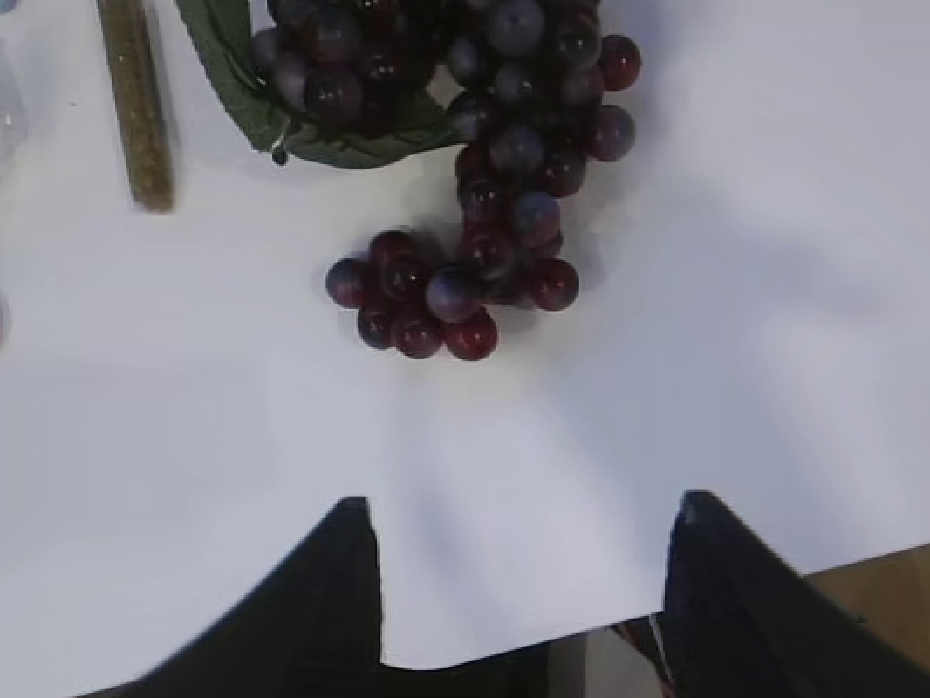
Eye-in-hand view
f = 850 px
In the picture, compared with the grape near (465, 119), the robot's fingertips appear lower.
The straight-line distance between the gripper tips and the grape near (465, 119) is 20 cm.
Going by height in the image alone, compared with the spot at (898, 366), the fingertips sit lower.
